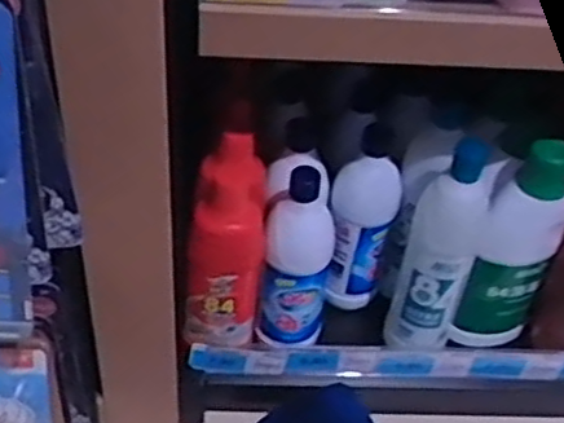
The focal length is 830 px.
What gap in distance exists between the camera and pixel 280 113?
808 mm

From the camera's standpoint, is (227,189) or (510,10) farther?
(227,189)

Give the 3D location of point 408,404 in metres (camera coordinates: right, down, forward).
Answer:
(0.131, 0.200, 0.866)

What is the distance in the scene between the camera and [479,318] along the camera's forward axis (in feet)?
2.708

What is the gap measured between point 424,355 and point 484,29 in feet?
1.191

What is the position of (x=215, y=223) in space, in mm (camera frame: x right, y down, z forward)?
(-56, 10, 696)

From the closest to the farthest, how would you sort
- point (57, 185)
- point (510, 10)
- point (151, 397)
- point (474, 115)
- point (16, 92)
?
point (16, 92)
point (57, 185)
point (510, 10)
point (474, 115)
point (151, 397)

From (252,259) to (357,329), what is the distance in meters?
0.233

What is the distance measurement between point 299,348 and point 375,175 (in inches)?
7.28

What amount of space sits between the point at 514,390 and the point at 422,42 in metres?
0.422

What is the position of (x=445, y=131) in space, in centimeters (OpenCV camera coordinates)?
(14.9, -7.3, 76.1)

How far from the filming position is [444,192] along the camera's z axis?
2.347 ft

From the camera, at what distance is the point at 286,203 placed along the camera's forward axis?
0.717 m

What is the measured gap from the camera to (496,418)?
889mm

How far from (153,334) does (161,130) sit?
262mm

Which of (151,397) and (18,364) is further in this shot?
(151,397)

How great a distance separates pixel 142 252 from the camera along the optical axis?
2.303ft

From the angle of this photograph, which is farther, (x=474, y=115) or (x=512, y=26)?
(x=474, y=115)

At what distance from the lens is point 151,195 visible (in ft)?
2.116

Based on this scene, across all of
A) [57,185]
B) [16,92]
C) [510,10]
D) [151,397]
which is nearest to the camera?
[16,92]

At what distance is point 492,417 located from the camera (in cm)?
88.7

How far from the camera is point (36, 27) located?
474 mm

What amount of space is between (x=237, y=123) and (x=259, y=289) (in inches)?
7.14
